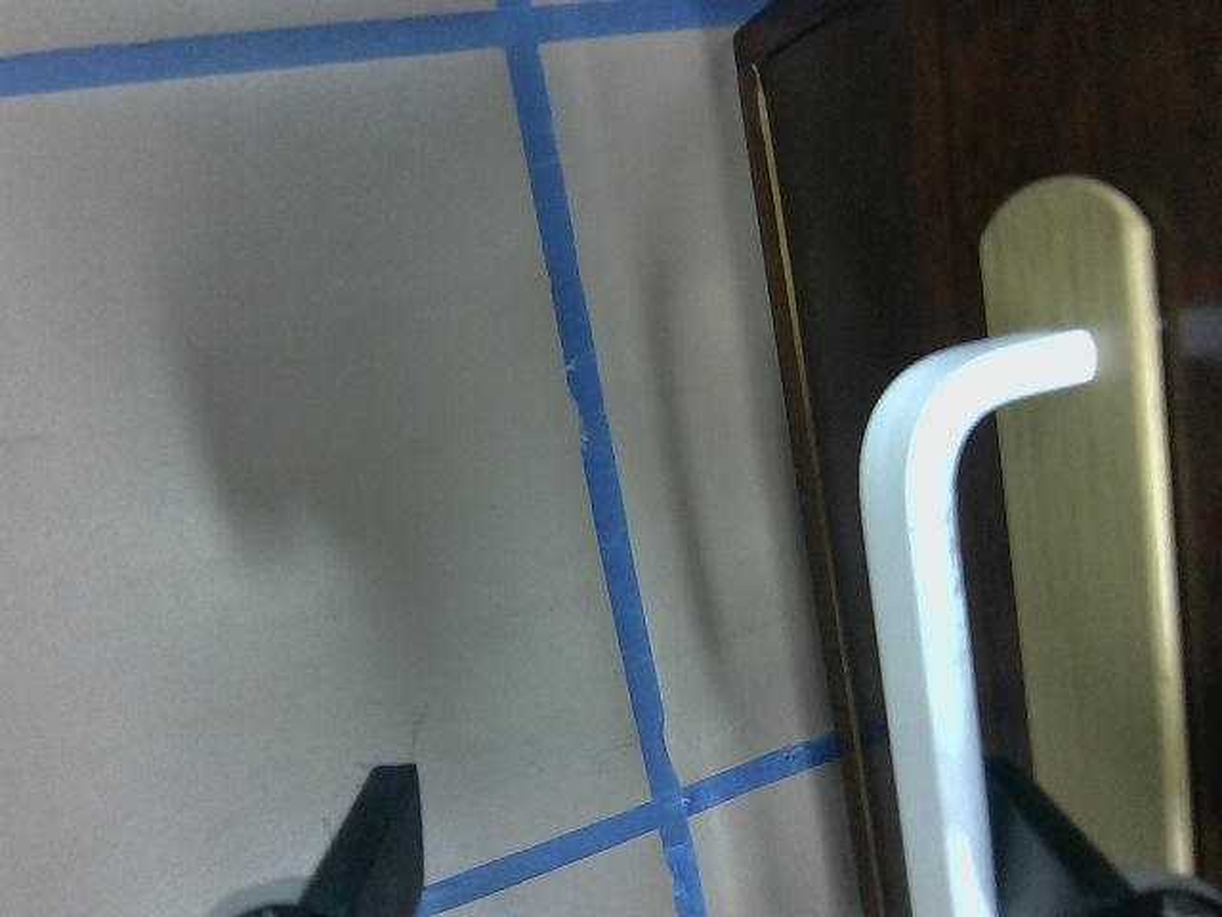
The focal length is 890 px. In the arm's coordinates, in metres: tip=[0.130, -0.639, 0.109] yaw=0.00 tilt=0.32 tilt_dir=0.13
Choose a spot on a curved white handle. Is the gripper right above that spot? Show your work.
Curved white handle: pixel (927, 411)
Where the gripper would land: (544, 628)
Error right in the picture: about 0.032 m
Error up in the picture: about 0.066 m
Picture right, in the arm's axes = (cos(yaw), sin(yaw)) = (cos(0.00), sin(0.00)) = (1.000, 0.000)
Picture up, in the arm's axes = (-sin(yaw), cos(yaw)) = (0.000, 1.000)
Move = error right * picture right + error up * picture up = 0.032 * (1.000, 0.000) + 0.066 * (0.000, 1.000) = (0.032, 0.066) m
New position = tip + move = (0.130, -0.639) + (0.032, 0.066) = (0.162, -0.573) m
Distance to move = sqrt(0.032^2 + 0.066^2) = 0.073 m
Lined up (within 0.02 m)? 0.073 >= 0.02, so no
